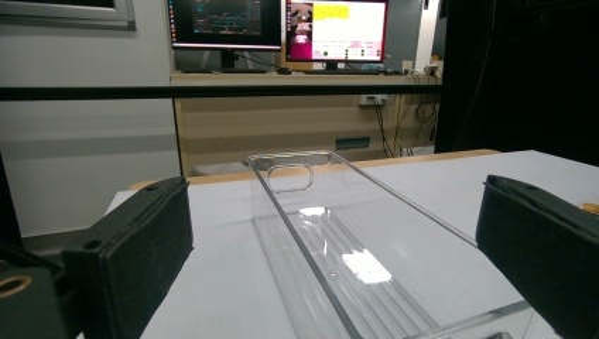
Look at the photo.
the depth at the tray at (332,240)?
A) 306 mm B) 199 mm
A
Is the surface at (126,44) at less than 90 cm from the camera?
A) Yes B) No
B
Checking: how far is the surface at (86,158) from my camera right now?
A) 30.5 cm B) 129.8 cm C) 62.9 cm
B
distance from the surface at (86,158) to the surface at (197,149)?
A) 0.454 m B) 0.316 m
A
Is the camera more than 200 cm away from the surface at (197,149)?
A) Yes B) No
B
